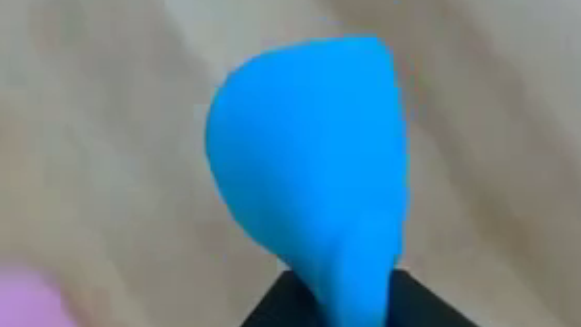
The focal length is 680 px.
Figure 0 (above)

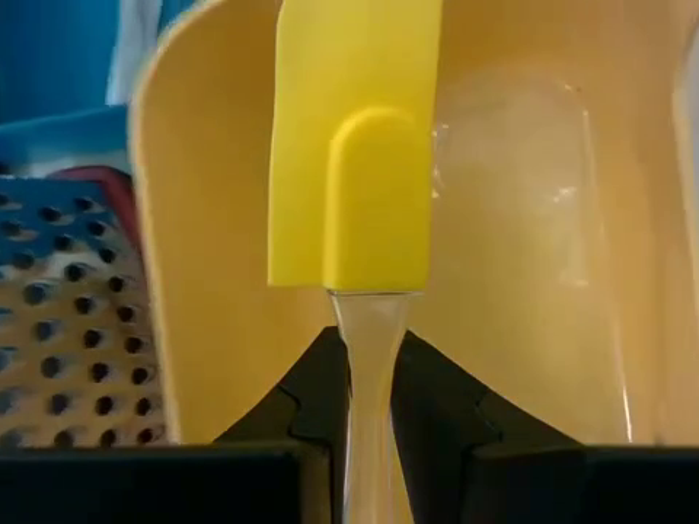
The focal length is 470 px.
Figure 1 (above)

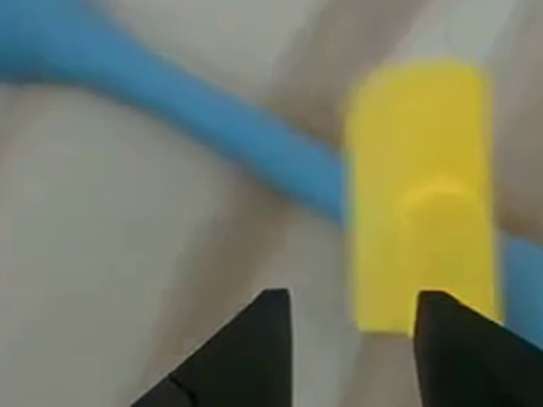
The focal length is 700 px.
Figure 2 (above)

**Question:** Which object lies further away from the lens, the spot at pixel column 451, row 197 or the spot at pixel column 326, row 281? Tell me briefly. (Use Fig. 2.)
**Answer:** Probably the spot at pixel column 326, row 281.

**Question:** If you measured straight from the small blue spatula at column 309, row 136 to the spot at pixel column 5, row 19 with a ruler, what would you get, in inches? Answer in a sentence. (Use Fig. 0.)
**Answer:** It comes to 4.0 in.

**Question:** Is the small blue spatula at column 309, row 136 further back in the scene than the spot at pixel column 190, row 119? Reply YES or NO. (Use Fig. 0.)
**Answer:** NO.

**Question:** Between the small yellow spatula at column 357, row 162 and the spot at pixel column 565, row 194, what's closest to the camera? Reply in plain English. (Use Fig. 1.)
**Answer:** The small yellow spatula at column 357, row 162, by the look of it.

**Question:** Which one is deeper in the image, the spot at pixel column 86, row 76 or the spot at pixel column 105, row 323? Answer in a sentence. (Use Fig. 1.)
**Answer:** The farther one is the spot at pixel column 86, row 76.

